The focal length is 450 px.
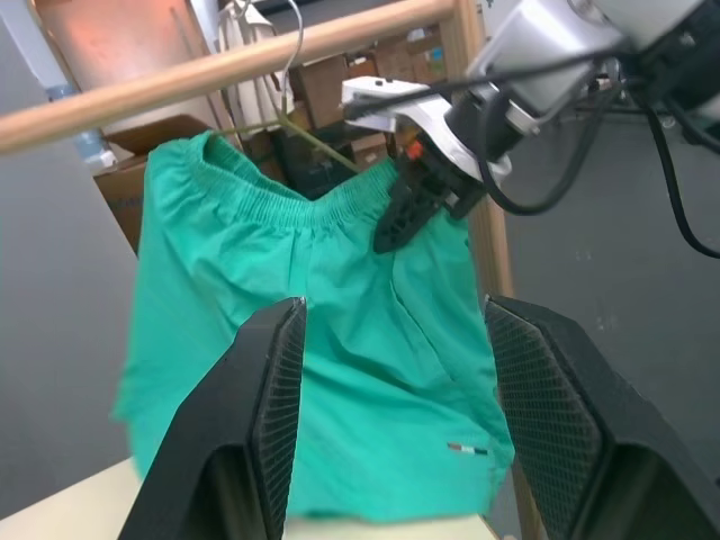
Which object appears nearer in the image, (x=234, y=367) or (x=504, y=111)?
(x=234, y=367)

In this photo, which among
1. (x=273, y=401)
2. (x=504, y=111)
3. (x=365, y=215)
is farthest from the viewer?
(x=365, y=215)

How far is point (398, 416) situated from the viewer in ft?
1.197

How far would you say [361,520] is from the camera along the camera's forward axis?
12.62 inches

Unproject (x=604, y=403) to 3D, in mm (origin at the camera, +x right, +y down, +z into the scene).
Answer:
(35, 19, 62)

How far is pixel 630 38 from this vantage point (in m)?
0.224

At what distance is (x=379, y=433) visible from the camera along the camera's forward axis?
35.4cm

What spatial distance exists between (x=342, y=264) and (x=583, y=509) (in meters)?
0.288

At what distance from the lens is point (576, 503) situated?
0.065 meters

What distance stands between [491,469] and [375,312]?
14.9cm

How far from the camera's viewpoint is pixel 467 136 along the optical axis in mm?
259

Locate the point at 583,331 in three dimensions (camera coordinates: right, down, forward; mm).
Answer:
(38, 10, 76)

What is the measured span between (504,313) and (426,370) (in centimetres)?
28.8

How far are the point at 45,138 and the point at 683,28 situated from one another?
16.30 inches

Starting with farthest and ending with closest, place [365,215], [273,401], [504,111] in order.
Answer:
[365,215]
[504,111]
[273,401]

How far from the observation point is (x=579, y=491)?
0.211 ft

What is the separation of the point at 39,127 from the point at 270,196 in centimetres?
17.7

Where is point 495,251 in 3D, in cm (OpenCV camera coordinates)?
(13.3, -2.0, 43.6)

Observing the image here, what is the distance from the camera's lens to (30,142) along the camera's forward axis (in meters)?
0.329

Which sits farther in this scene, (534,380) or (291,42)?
(291,42)

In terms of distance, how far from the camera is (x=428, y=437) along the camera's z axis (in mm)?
354

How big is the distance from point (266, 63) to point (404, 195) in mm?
154
